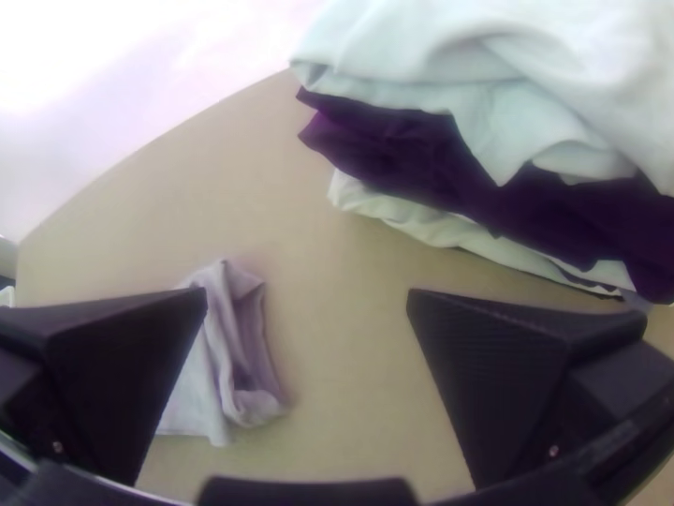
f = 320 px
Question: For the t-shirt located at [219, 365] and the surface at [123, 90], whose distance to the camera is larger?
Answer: the surface at [123, 90]

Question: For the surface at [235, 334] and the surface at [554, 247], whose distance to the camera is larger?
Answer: the surface at [235, 334]

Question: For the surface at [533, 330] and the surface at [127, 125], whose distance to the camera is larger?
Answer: the surface at [127, 125]

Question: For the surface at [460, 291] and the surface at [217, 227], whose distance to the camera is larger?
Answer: the surface at [217, 227]

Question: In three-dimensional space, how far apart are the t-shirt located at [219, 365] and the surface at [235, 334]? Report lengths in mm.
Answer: 32 millimetres

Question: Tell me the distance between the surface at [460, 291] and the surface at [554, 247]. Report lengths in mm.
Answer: 103 millimetres

